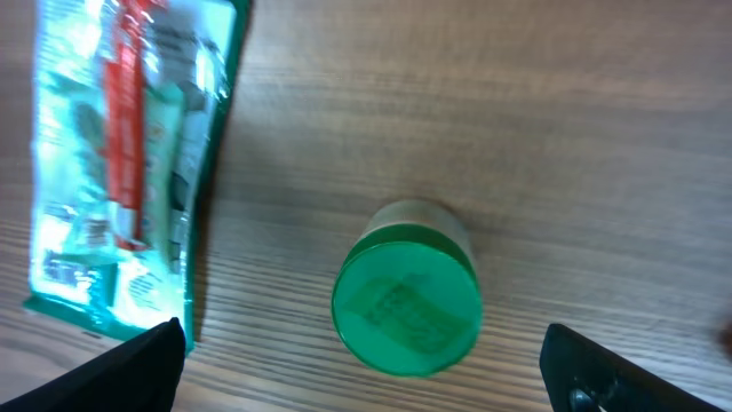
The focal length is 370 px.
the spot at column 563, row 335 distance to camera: 8.5 centimetres.
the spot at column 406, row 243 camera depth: 15.1 centimetres.
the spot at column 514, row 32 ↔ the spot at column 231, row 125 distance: 17.9 centimetres.
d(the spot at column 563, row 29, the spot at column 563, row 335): 17.6 centimetres.
